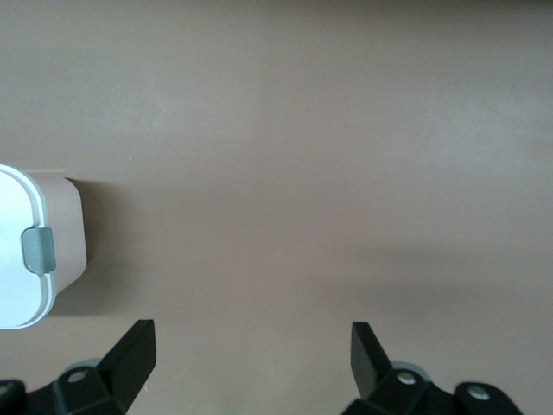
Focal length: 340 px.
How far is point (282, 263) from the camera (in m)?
0.618
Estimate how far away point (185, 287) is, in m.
0.627
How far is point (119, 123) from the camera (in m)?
0.582
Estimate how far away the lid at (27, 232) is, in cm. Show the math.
Actual size: about 22.0 cm
Opposite edges: (27, 175), (27, 326)
Size in the image = 326 - 175 = 151 px
Depth = focal length * actual size / size in the image = 340 * 22.0 / 151 = 49.5 cm
